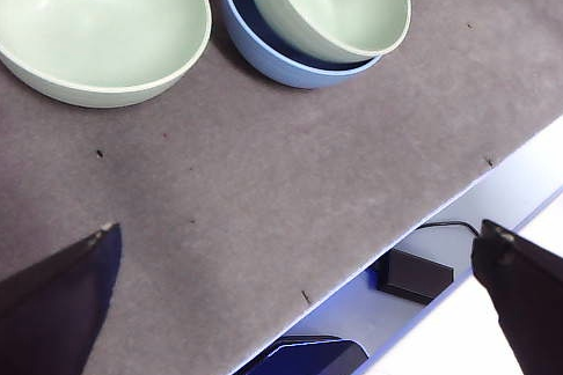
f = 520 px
Work out how far the gripper fingertips are from the blue bowl at <262, 46>.
A: 25.3 cm
B: 14.9 cm
A
